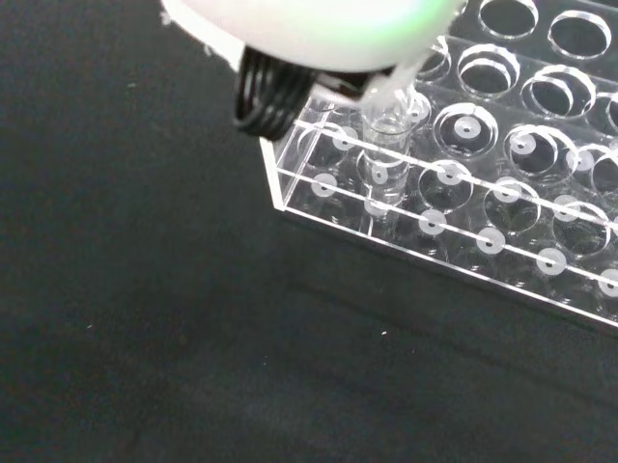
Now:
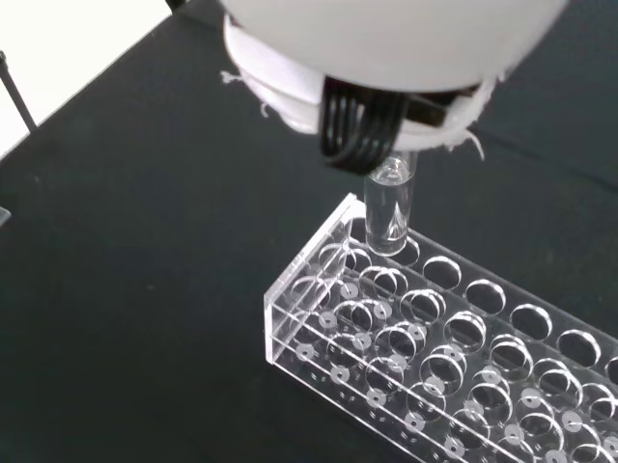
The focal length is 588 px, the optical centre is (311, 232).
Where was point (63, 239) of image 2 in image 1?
[8, 45]
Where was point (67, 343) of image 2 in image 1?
[30, 165]
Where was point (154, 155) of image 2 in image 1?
out of view
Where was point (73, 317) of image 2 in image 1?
[34, 134]
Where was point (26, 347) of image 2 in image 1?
out of view
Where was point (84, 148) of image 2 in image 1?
out of view
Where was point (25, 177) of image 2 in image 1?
out of view
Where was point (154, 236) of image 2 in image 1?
[123, 30]
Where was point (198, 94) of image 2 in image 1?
out of view
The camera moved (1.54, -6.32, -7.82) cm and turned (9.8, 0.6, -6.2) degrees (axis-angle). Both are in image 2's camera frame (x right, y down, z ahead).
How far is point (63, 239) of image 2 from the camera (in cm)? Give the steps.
Same point in image 1: (8, 45)
Lens distortion: small
Corrected for the turn = (8, 45) rotated by (-9.8, -0.6, 6.2) degrees = (29, 120)
Disparity in y = 120 − 239 = -119 px
Pixels from centre = 120 − 232 = -112 px
Depth = (focal length × move down − pixels from centre × move ahead) / disparity = (588 × (-6.32) − (-112) × (-7.82)) / (-119) = (-3716.16 − 875.84) / (-119) = -4592 / (-119) = 38.6 cm
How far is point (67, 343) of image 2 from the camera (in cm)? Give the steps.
Same point in image 1: (30, 165)
Lens distortion: small
Corrected for the turn = (30, 165) rotated by (-9.8, -0.6, 6.2) degrees = (28, 235)
Disparity in y = 235 − 343 = -108 px
Pixels from centre = 235 − 232 = 3 px
Depth = (focal length × move down − pixels from centre × move ahead) / disparity = (588 × (-6.32) − 3 × (-7.82)) / (-108) = (-3716.16 − (-23.46)) / (-108) = -3692.7 / (-108) = 34.2 cm
